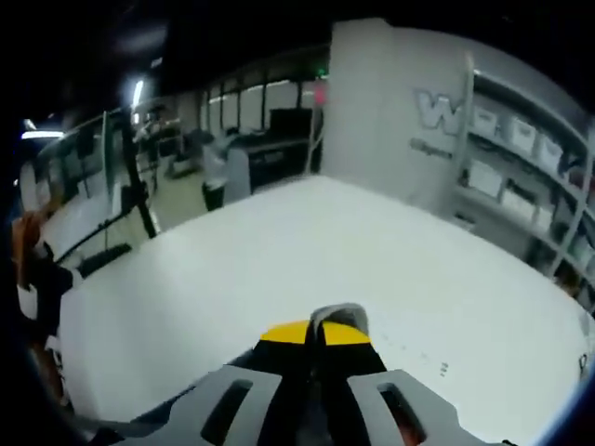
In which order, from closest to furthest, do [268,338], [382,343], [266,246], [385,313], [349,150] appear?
1. [268,338]
2. [382,343]
3. [385,313]
4. [266,246]
5. [349,150]

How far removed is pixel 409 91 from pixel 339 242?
7.336 ft

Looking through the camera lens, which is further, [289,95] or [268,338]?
[289,95]

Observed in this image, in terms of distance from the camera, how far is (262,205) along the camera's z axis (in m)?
0.628

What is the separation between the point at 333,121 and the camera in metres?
2.205

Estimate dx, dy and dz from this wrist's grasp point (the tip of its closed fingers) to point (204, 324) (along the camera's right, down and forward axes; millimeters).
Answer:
(-185, 96, 136)

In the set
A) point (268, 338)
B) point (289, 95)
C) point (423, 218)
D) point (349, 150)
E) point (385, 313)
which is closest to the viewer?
point (268, 338)

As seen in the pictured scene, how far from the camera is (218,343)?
240mm

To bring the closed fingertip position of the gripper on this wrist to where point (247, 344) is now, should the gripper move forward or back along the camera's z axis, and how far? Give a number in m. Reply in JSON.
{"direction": "forward", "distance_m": 0.121}

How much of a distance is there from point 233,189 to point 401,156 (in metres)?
1.995

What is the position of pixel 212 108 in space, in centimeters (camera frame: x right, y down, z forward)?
(-269.9, -341.6, 416.4)

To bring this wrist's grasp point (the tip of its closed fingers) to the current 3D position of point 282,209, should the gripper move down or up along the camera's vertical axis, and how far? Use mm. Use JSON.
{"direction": "up", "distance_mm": 126}

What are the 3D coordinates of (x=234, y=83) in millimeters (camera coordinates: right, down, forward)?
(-1809, -3564, 3469)

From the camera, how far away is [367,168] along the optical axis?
2.332 metres

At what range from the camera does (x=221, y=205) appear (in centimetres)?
214.6

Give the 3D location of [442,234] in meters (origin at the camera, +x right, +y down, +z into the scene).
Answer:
(0.436, 0.008, 0.552)

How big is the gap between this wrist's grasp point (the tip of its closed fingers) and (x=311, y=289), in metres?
0.230

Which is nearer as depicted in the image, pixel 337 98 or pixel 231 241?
pixel 231 241

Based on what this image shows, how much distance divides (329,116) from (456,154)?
1611 mm

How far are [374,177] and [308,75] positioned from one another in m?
2.197

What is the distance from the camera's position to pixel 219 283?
34.1 centimetres

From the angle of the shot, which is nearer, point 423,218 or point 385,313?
point 385,313

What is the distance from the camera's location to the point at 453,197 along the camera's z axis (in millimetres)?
1818

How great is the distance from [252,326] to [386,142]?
7.801 feet

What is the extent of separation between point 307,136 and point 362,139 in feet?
2.474

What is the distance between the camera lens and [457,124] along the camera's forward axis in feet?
4.775

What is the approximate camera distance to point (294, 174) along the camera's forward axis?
8.093 ft
